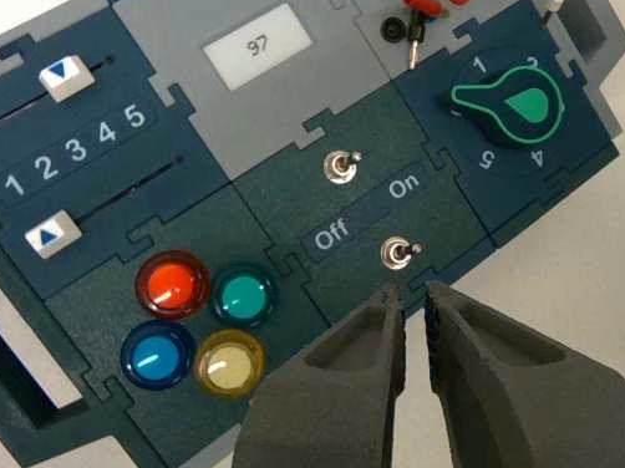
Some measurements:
Prompt: Would a person carrying the top switch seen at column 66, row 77 over to the green-rimmed knob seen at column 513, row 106 have to move it toward the right or the left side of the photo?
1: right
2: left
Response: 1

Prompt: I need to know whether the green-rimmed knob is too wide for fingers that open to 70 mm. Is it?
1: Yes
2: No
Response: 2

